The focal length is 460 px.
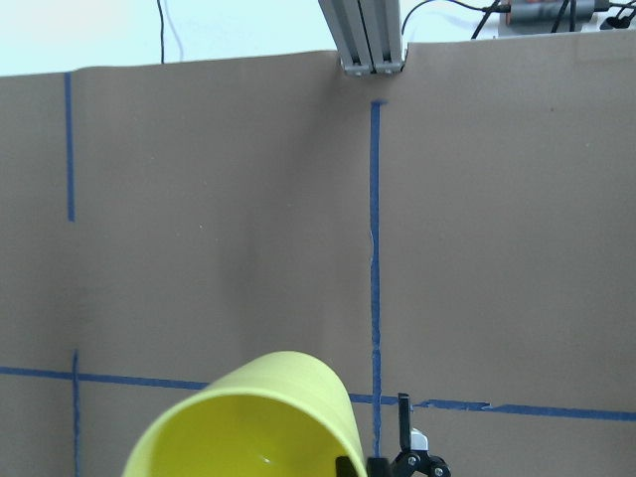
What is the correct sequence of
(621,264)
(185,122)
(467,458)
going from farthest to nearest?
(185,122) > (467,458) > (621,264)

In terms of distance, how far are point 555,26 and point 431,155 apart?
0.680 feet

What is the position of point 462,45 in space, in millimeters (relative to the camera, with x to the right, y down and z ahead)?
(157, -210, 502)

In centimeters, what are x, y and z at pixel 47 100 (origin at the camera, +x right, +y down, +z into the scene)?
(-36.0, -18.0, 60.7)

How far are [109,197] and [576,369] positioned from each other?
58.8cm

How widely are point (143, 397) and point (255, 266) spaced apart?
0.754 ft

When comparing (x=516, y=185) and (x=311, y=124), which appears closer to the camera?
(x=516, y=185)

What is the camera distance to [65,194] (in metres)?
0.607

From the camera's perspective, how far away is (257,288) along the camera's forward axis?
0.559m

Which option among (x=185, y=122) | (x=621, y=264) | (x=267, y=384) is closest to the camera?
(x=267, y=384)

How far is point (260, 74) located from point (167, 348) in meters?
0.359

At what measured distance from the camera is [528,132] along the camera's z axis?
1.616ft

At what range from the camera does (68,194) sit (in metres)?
0.606

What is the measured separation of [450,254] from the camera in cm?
51.3

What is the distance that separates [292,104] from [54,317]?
42.5 centimetres

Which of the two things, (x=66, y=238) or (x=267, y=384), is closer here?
(x=267, y=384)

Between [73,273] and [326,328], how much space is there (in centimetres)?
34.6

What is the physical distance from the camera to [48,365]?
0.619 m

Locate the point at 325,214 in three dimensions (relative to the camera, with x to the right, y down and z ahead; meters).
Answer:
(0.007, -0.027, 0.540)

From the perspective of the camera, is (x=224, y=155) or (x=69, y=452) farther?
(x=69, y=452)

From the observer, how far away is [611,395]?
0.484 meters

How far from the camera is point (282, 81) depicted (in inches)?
21.36

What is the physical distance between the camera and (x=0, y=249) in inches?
24.77
